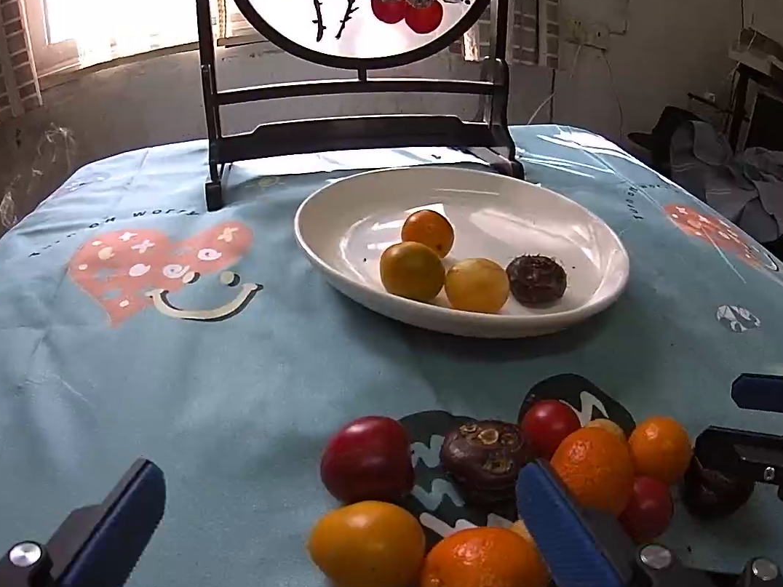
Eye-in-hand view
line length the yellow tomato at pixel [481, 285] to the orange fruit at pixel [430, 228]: 77 millimeters.
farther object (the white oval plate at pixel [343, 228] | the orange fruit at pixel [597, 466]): The white oval plate.
